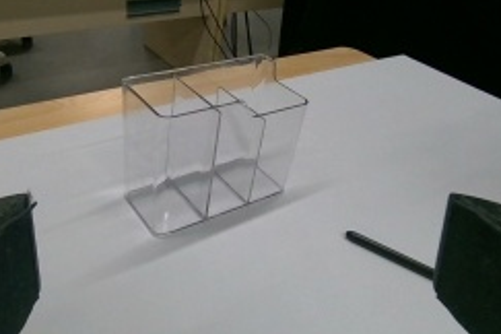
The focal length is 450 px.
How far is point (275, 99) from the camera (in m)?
0.35
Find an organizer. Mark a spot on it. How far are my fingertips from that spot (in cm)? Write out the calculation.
Where the fingertips would meet: at (228, 216), depth ≈ 11.4 cm
Organizer: at (213, 139), depth ≈ 29.8 cm
Forward = object depth - fingertip depth = 29.8 - 11.4 = 18.4 cm
Right of the fingertips ≈ 0.6 cm
Down from the fingertips ≈ -3.9 cm
Straight-line distance = √(forward² + right² + down²) = √(18.4² + 0.6² + (-3.9)²) = 18.8 cm
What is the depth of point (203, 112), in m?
0.28
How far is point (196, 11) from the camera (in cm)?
170.4
